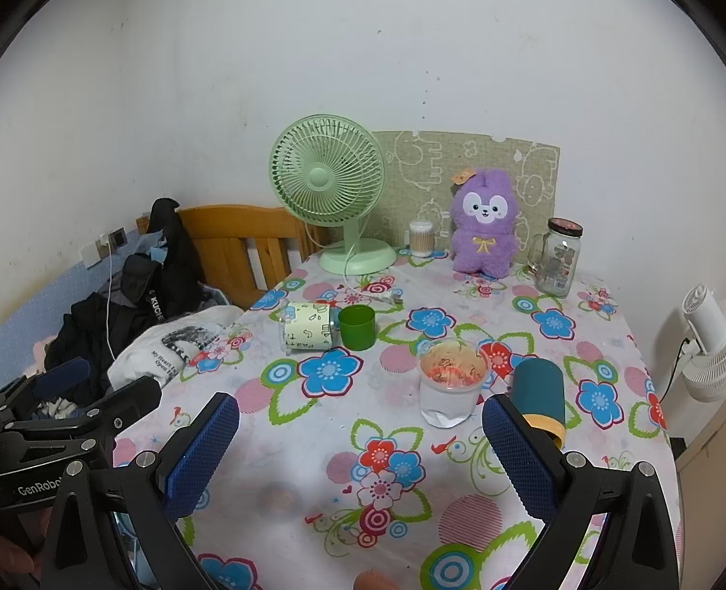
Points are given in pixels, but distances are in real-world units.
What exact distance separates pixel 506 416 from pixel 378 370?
0.29 m

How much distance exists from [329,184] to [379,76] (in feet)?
1.04

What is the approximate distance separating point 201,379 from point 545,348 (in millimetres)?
508

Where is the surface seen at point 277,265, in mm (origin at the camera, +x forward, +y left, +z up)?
(859, 258, 91)

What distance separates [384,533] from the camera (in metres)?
0.19

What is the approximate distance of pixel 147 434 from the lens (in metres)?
0.28

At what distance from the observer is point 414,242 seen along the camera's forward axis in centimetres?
65.8

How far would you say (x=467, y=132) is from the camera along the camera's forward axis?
0.53m

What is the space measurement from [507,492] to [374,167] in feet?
1.62

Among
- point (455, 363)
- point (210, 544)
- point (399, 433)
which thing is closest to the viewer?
point (210, 544)

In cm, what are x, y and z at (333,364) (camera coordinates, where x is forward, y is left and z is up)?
(38.4, 3.9, -9.3)

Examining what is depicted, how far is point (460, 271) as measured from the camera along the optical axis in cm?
58.6

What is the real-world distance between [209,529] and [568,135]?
2.776ft

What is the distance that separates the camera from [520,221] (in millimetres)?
579

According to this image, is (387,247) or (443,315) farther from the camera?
(387,247)

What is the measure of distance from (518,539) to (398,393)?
0.713 feet

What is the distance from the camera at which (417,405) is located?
316mm

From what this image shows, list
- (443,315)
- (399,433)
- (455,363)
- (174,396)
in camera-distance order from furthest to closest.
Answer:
(443,315) > (174,396) > (455,363) > (399,433)

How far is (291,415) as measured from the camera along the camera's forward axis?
0.31 meters

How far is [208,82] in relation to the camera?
0.64 m

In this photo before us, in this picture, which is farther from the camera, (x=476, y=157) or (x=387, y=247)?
(x=387, y=247)

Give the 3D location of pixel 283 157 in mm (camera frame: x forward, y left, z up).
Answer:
(484, 144, 252)

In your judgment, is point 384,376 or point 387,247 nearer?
point 384,376
